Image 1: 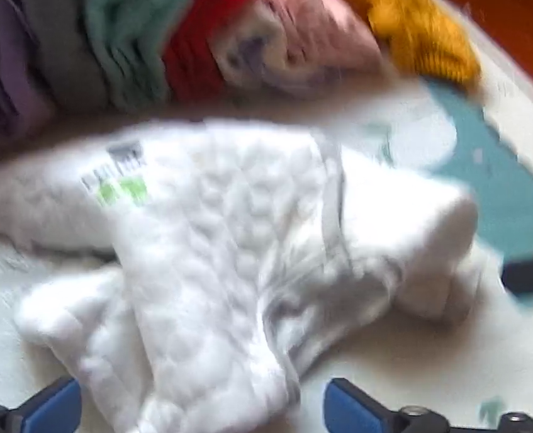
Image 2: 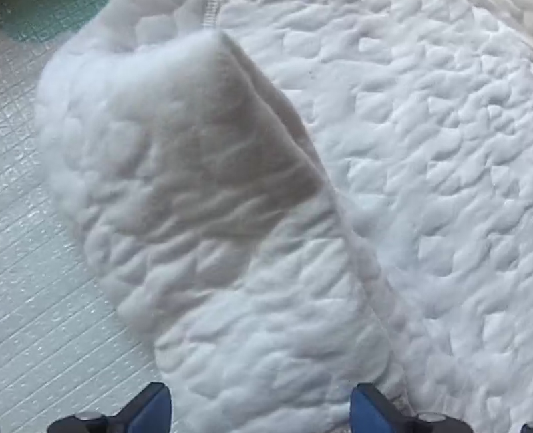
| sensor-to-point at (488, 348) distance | 21.8 centimeters. |
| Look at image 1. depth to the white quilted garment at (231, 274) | 29.7 centimeters. |
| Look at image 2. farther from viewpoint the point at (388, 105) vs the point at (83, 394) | The point at (388, 105). |
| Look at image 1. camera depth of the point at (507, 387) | 30.7 centimeters. |
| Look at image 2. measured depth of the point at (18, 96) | 23.6 centimeters. |
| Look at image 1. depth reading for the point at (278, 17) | 44.8 centimeters. |
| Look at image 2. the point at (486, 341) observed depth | 22.0 centimeters. |
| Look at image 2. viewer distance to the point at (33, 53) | 24.6 centimeters. |
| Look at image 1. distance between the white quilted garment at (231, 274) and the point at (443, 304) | 16.1 centimeters. |
